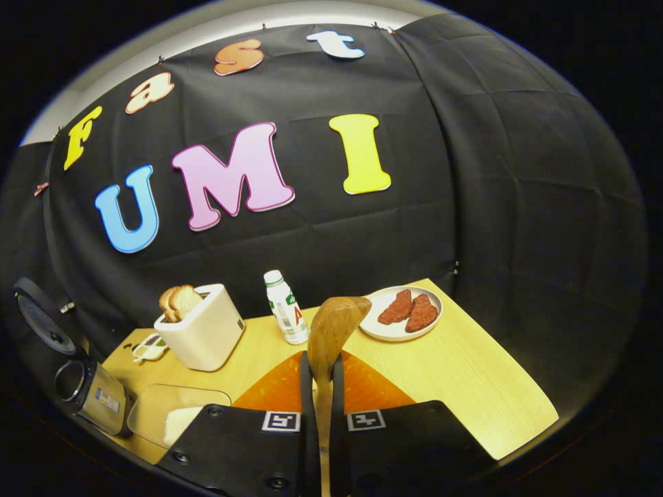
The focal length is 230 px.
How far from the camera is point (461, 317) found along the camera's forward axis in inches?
16.36

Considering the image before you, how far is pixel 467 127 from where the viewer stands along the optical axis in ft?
1.89

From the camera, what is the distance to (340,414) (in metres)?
0.07

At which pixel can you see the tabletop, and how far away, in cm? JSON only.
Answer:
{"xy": [463, 373], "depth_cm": 27.1}

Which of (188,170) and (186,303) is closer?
(186,303)

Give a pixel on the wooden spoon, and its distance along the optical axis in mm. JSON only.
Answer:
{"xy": [335, 331], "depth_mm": 111}

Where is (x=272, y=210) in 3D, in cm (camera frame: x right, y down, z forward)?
(-18.5, -13.8, 67.0)

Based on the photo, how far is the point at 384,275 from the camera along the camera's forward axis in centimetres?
79.9

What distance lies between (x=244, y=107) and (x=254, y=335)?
83.0 centimetres

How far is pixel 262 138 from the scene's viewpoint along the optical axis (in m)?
0.61

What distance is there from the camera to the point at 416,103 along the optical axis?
64.8cm

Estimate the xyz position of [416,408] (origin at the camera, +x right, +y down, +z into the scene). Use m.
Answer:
(0.035, 0.072, 0.061)

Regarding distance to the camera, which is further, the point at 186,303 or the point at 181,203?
the point at 181,203

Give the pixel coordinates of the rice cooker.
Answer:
(88, 393)

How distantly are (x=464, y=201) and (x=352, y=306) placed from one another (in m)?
0.82

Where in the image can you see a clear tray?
[168, 415]

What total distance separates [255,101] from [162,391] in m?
1.02

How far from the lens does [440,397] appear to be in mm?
241

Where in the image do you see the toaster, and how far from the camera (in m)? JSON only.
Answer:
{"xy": [202, 335], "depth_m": 0.391}

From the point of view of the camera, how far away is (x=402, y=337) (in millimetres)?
397

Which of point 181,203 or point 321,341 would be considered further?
point 181,203

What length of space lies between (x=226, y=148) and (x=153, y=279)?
607mm
